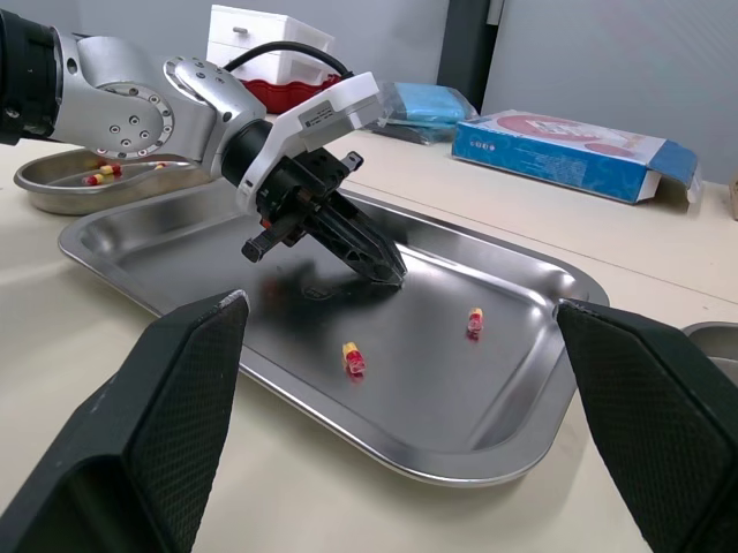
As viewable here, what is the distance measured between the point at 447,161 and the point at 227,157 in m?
0.388

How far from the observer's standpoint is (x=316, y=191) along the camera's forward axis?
0.263m

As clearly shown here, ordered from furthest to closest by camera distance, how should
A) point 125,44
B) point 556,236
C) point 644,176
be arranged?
point 644,176 > point 556,236 > point 125,44

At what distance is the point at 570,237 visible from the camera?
409 millimetres

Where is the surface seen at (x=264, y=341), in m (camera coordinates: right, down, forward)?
(-0.057, 0.034, 0.243)

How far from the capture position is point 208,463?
76 millimetres

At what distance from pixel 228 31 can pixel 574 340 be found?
829 millimetres

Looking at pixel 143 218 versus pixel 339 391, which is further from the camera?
pixel 143 218

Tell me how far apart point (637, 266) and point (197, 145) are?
34.8cm

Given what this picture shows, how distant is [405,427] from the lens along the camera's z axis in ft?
0.652

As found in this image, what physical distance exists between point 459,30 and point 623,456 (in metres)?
0.938

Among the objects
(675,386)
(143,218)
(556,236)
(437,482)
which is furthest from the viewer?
(556,236)

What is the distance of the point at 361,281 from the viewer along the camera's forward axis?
1.009 feet

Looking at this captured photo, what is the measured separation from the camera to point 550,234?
0.413 metres

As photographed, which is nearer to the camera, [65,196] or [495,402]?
[495,402]

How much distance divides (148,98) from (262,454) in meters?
0.205

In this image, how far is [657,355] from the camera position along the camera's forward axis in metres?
0.069

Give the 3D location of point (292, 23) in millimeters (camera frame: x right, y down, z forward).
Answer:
(-120, -393, 687)

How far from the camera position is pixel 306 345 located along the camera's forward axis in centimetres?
24.4

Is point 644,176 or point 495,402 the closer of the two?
point 495,402

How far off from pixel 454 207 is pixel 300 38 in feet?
1.434

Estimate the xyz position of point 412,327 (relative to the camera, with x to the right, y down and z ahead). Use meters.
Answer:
(0.025, 0.029, 0.267)

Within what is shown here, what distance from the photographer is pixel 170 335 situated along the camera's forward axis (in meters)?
0.072
